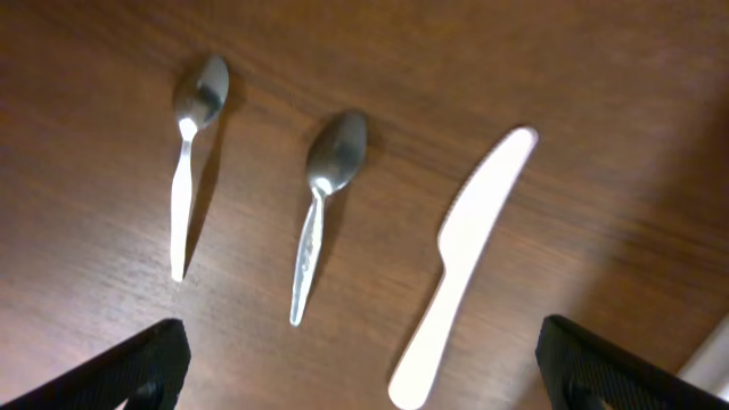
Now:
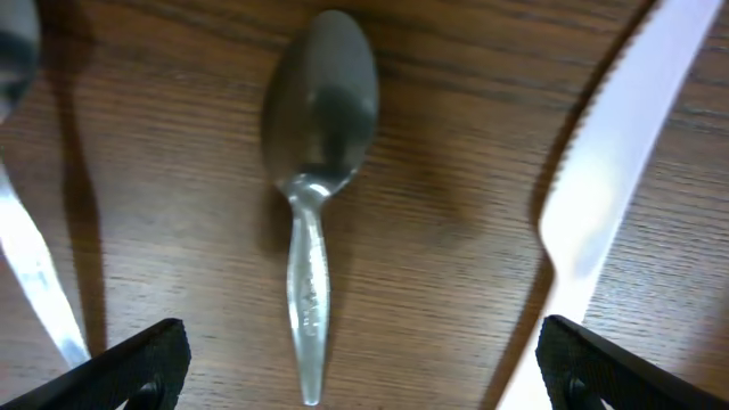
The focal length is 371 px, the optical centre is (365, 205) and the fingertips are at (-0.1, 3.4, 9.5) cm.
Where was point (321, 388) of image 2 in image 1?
[302, 315]
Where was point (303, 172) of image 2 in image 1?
[321, 178]
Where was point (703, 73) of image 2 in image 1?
[525, 177]
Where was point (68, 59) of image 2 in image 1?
[231, 106]
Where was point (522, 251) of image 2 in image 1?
[427, 252]
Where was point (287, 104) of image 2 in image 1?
[324, 146]
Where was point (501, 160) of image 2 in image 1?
[423, 199]
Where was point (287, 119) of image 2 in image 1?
[322, 152]
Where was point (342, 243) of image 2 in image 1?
[334, 225]
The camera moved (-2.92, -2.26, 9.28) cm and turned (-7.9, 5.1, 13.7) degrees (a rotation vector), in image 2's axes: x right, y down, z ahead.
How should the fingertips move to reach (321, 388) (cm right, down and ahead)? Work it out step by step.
Match in image 1: (302, 315)
Lens distortion: small
Corrected for the turn = (302, 315) rotated by (7.9, -5.1, -13.7) degrees = (292, 278)
Shift in y = 278 − 388 = -110 px
Pixels from centre = 278 − 205 = 73 px
Depth = (focal length × move down − pixels from centre × move ahead) ÷ shift = (371 × (-2.26) − 73 × 9.28) ÷ (-110) = (-838.46 − 677.44) ÷ (-110) = -1515.9 ÷ (-110) = 13.8 cm
Right of the camera = (x − centre x) × depth ÷ focal length = (321 − 365) × 13.8 ÷ 371 = -1.6 cm
Down from the camera = (y − centre y) × depth ÷ focal length = (388 − 205) × 13.8 ÷ 371 = 6.8 cm
From the fingertips = (right, down, depth) − fingertips = (-1.6, 6.8, 13.8) − (-0.1, 3.4, 9.5) = (-1.5, 3.4, 4.3) cm
Between the fingers? no
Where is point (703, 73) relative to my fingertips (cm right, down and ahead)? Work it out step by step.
Match in image 1: (525, 177)
Lens distortion: small
Corrected for the turn = (525, 177) rotated by (7.9, -5.1, -13.7) degrees = (474, 94)
Shift in x = 474 − 703 = -229 px
Pixels from centre = 474 − 365 = 109 px
Depth = (focal length × move right − pixels from centre × move ahead) ÷ shift = (371 × (-2.92) − 109 × 9.28) ÷ (-229) = (-1083.32 − 1011.52) ÷ (-229) = -2094.84 ÷ (-229) = 9.1 cm
Right of the camera = (x − centre x) × depth ÷ focal length = (703 − 365) × 9.1 ÷ 371 = 8.3 cm
Down from the camera = (y − centre y) × depth ÷ focal length = (73 − 205) × 9.1 ÷ 371 = -3.2 cm
From the fingertips = (right, down, depth) − fingertips = (8.3, -3.2, 9.1) − (-0.1, 3.4, 9.5) = (8.4, -6.6, -0.4) cm
Between the fingers? no
